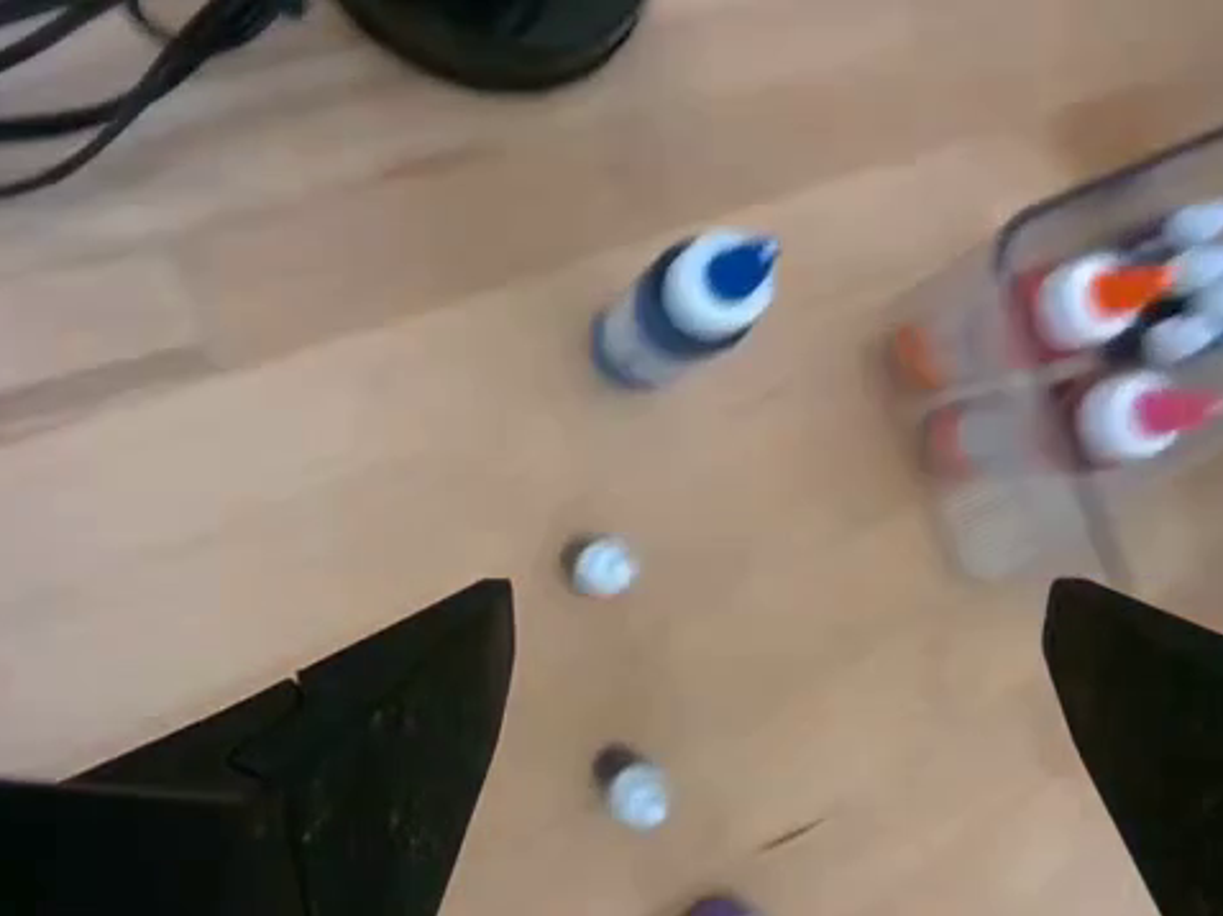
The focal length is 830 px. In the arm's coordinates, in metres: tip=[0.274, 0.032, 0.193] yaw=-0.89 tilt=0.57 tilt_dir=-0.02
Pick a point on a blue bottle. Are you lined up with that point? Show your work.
Blue bottle: at (689, 310)
Where the gripper would land: (491, 564)
Gap right in the image: about 0.037 m
Gap up in the image: about 0.072 m
Image right, in the arm's axes = (cos(yaw), sin(yaw)) = (cos(-0.89), sin(-0.89)) = (0.629, -0.777)
Image up, in the arm's axes = (-sin(yaw), cos(yaw)) = (0.777, 0.629)
Move = gap right * image right + gap up * image up = 0.037 * (0.629, -0.777) + 0.072 * (0.777, 0.629) = (0.079, 0.017) m
Goal = tip + move = (0.274, 0.032) + (0.079, 0.017) = (0.353, 0.049) m
Length of the move = sqrt(0.079^2 + 0.017^2) = 0.081 m
Lined up (within 0.02 m)? 0.081 >= 0.02, so no
